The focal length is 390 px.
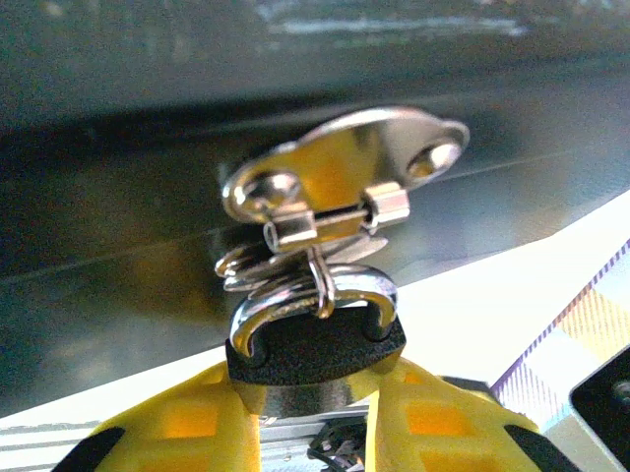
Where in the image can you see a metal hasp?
[345,162]

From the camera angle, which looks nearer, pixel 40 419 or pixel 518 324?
pixel 40 419

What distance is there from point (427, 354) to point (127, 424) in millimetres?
484

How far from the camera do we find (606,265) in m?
0.63

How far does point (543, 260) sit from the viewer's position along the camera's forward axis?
0.49 m

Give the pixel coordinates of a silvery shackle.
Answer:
(296, 300)

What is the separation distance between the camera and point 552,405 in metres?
0.65

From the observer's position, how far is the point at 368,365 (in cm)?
7.4

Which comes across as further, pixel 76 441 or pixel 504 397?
pixel 504 397

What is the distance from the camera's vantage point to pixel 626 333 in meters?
0.60

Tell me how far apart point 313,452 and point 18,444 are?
1.070 ft

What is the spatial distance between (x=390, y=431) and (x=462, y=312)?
0.45 m

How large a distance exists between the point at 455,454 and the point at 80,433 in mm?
351

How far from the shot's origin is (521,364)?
2.306 ft

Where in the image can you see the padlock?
[315,352]

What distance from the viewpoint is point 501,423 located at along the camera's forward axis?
0.06m

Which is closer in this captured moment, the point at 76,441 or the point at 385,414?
the point at 385,414

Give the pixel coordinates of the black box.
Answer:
(139,197)

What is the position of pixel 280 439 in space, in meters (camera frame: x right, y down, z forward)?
(-0.034, 0.238, 0.452)

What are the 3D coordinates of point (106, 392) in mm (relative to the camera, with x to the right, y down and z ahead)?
(-159, 123, 301)

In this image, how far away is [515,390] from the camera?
27.60 inches
